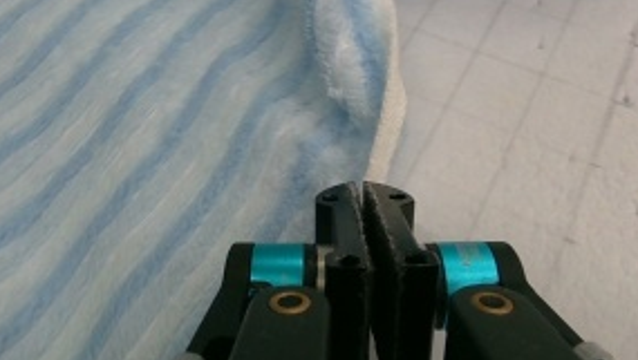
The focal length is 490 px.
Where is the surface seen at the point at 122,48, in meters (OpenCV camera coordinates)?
(-0.060, -0.040, 0.150)

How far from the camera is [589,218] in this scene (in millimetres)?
118

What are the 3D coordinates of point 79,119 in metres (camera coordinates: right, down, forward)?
(-0.068, -0.017, 0.136)

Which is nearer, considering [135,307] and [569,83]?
[135,307]

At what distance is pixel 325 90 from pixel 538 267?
0.066 metres

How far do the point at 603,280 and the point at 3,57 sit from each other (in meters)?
0.178

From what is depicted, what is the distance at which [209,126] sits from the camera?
13.4 centimetres

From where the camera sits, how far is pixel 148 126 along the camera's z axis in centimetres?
13.4

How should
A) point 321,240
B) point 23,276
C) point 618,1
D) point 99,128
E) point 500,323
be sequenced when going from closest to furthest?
point 500,323 → point 321,240 → point 23,276 → point 99,128 → point 618,1

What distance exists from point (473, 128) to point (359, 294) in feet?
0.244

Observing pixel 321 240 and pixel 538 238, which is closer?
pixel 321 240

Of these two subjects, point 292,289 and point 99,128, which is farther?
point 99,128

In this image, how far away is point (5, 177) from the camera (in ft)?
0.417

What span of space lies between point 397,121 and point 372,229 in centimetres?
4.5

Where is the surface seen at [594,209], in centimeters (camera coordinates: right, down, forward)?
(6.7, 0.7, 11.9)

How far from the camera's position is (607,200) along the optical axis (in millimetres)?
120

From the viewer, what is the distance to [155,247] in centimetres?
11.6

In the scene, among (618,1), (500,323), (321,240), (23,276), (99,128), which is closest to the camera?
(500,323)

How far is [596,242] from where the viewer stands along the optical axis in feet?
0.376

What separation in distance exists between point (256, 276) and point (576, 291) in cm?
7.5

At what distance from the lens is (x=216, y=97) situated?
13.9cm

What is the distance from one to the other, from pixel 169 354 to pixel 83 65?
9.3cm

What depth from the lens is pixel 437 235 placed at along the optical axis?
116 mm
